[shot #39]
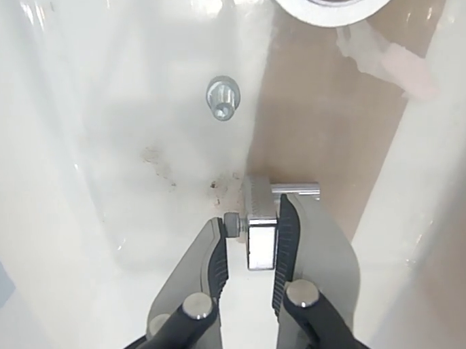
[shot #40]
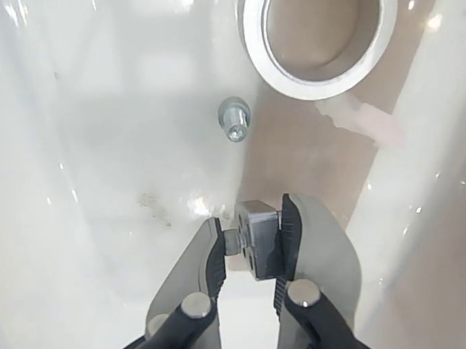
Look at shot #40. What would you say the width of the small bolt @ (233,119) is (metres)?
approximately 0.013 m
